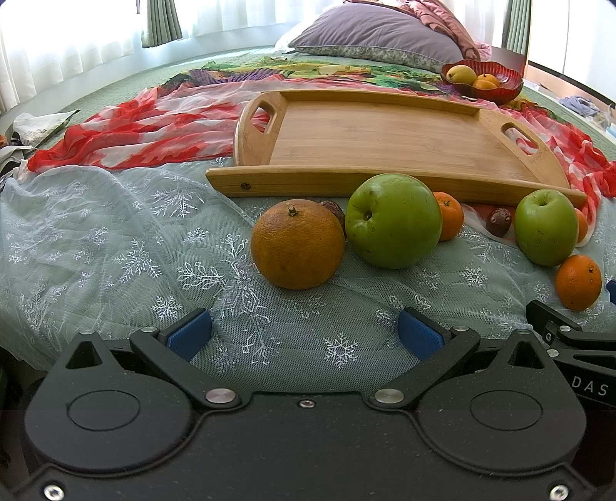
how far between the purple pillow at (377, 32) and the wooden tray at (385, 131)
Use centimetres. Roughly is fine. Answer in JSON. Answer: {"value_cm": 81}
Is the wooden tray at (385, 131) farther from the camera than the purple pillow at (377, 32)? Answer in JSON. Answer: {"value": false}
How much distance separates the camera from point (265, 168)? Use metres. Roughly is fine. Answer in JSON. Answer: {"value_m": 0.21}
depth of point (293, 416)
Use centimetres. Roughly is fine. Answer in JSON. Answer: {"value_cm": 5}
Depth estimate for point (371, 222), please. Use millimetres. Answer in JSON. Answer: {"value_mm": 148}
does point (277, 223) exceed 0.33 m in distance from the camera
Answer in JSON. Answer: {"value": false}
